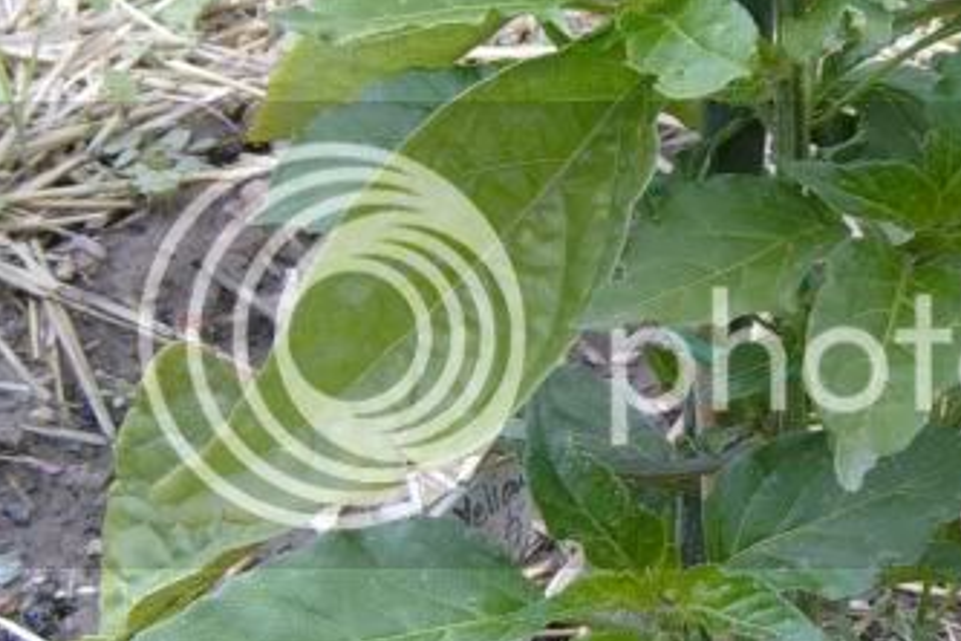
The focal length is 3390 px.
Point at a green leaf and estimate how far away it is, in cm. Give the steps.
Location: (396, 333)
Edges: (102, 610), (644, 90)
Size in pixels = sqrt((644 - 102)^2 + (610 - 90)^2) = 751 px
Physical size: about 15.0 cm
Depth = focal length * physical size / size in pixels = 3390 * 15.0 / 751 = 67.7 cm
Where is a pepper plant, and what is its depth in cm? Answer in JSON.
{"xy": [777, 252], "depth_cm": 71.0}
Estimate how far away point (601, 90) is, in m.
0.690
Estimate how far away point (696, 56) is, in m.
0.660
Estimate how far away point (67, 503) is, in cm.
97.6
